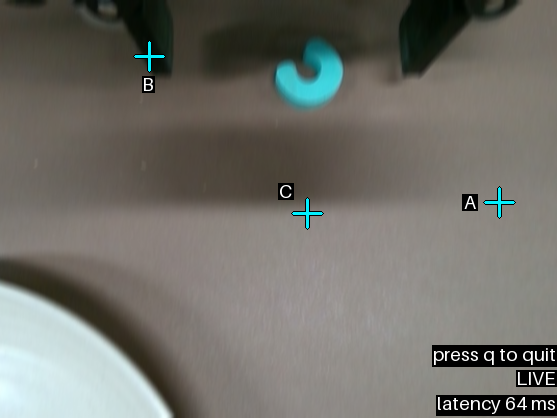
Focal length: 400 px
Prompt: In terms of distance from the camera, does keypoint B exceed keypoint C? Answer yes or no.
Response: No

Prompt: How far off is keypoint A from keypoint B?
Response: 139 millimetres

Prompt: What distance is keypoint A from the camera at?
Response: 159 millimetres

